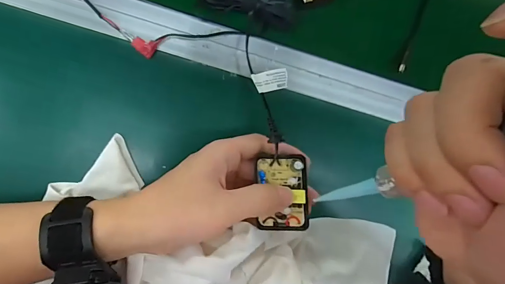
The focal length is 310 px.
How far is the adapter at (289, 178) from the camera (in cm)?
24.5
